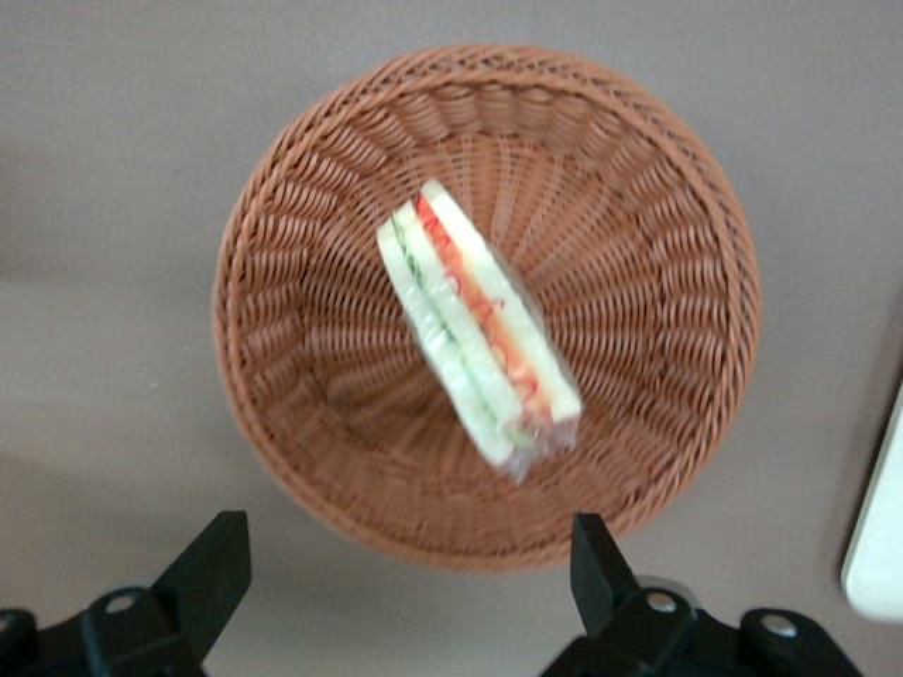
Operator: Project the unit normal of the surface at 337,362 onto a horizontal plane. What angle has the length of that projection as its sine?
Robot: 10°
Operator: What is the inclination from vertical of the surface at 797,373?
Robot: 90°
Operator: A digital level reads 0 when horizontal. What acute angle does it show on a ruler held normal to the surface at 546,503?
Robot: 36°
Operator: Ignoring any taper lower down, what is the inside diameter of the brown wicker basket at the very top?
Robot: 0.272 m
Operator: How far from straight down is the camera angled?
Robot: 15°
